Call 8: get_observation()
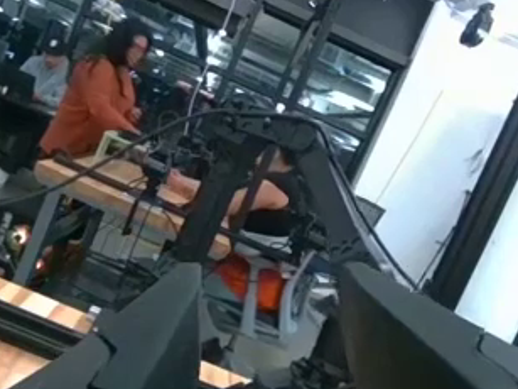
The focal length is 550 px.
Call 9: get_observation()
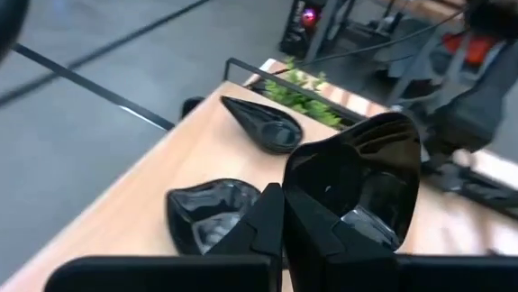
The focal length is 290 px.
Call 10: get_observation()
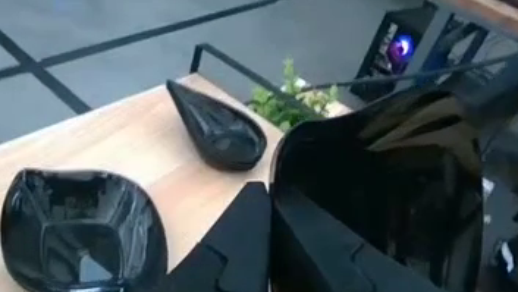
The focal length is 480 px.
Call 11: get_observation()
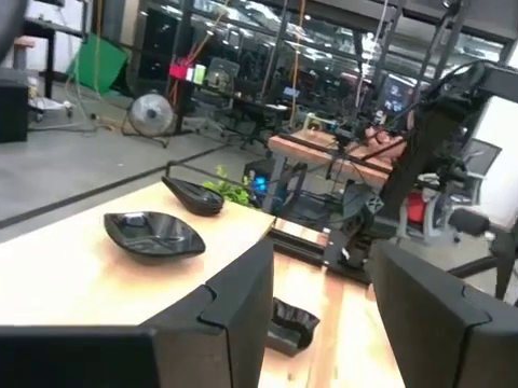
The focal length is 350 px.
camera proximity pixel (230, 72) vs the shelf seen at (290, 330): shelf seen at (290, 330)
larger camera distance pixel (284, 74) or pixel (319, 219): pixel (284, 74)
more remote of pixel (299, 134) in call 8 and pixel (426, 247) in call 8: pixel (426, 247) in call 8
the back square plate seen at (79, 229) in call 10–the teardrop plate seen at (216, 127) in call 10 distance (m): 0.14
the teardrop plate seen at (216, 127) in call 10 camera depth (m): 0.36
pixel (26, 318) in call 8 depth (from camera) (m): 0.75
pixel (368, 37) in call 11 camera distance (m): 4.36
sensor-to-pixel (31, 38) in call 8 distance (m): 4.13
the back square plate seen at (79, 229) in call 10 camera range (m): 0.25
